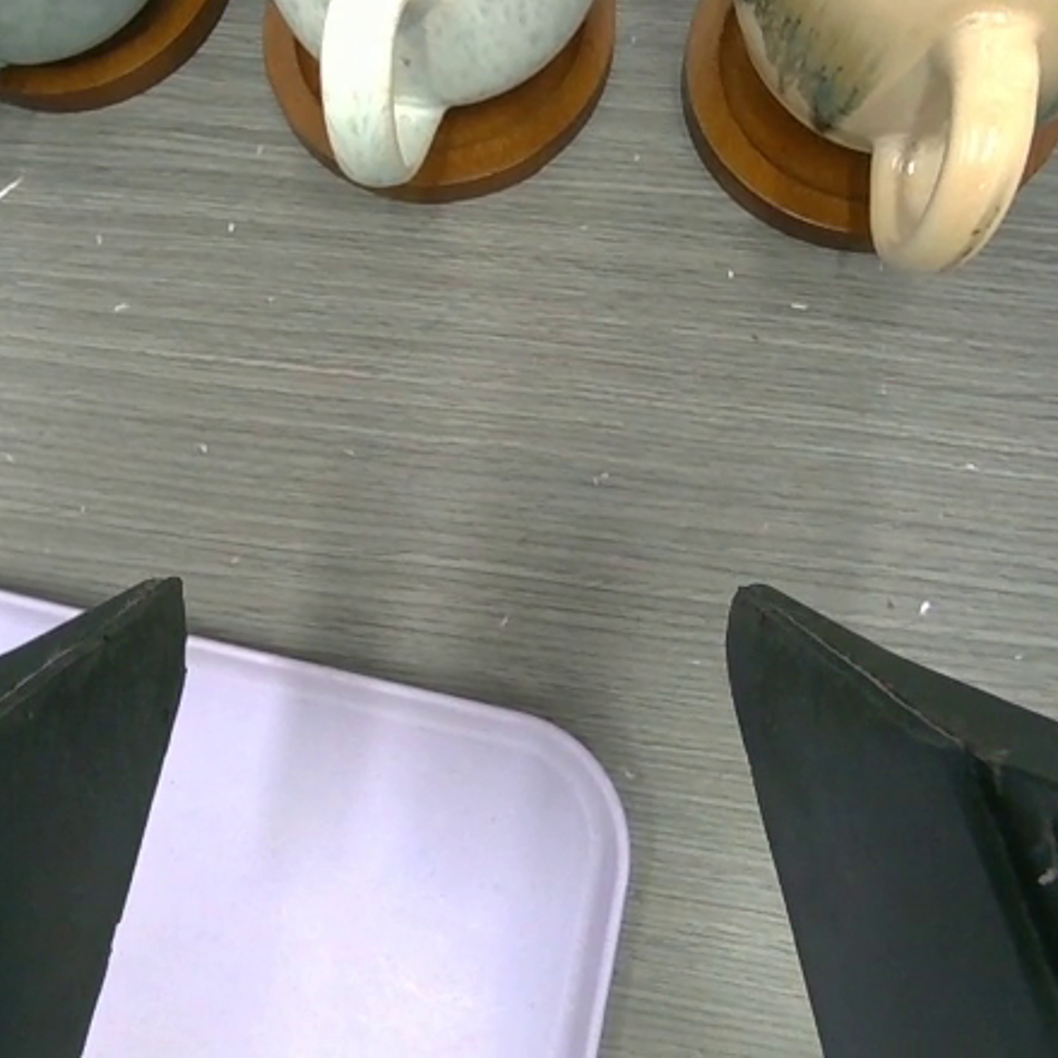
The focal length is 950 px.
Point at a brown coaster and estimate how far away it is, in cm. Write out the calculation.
Location: (785, 174)
Edges: (690, 28), (851, 249)
Apparent size = √((851 - 690)² + (249 - 28)²) = 273 px
Actual size ≈ 8.2 cm
Distance from the camera = focal length × actual size / apparent size = 950 × 8.2 / 273 = 28.5 cm
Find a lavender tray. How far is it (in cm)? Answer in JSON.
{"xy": [385, 866], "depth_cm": 25.1}
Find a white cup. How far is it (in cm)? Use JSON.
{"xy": [426, 10], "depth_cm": 22.2}
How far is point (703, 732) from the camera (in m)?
0.252
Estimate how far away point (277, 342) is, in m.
0.285
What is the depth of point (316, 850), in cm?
25.4
